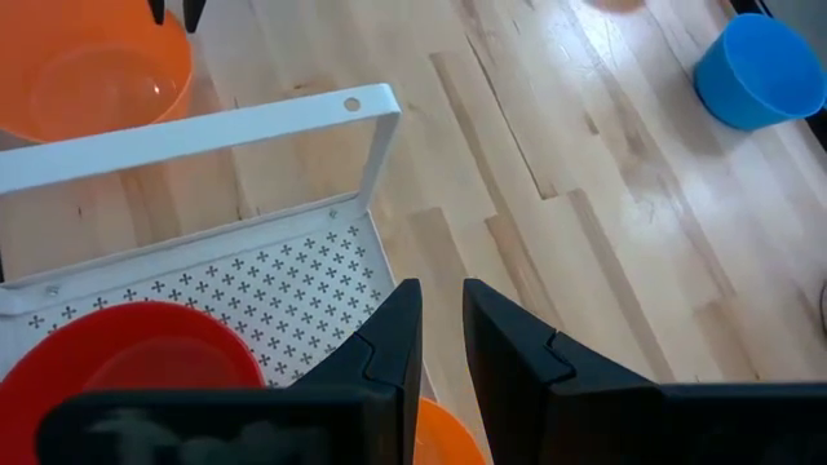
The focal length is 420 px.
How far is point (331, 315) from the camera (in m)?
0.277
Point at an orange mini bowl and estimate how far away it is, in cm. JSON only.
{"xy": [96, 70], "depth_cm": 29.1}
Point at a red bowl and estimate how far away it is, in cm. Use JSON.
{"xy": [145, 344], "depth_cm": 23.5}
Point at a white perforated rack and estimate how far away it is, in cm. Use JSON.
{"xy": [282, 271], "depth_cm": 27.8}
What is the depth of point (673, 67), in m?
0.436
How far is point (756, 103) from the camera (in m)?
0.385
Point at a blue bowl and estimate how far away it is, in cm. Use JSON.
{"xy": [759, 72], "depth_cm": 44.3}
